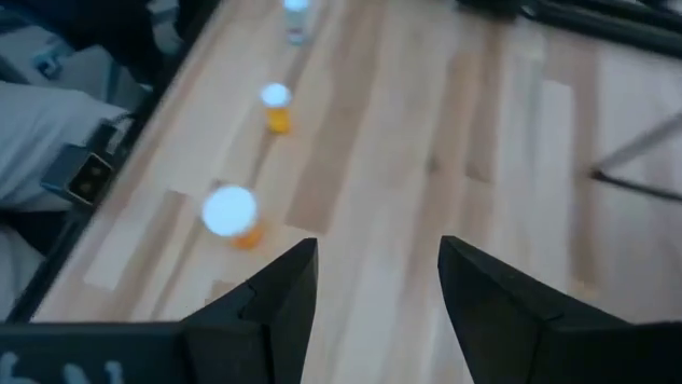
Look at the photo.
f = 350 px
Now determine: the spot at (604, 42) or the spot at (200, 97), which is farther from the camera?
spot at (604, 42)

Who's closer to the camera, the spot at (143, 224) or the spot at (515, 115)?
spot at (143, 224)

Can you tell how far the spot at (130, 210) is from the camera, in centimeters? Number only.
36

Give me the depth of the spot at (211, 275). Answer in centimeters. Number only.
34

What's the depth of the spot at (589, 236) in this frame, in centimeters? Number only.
39

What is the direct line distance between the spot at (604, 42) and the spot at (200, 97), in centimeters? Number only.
57

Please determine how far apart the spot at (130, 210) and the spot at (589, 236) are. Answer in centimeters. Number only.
50

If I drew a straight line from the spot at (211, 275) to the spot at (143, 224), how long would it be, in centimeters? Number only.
9

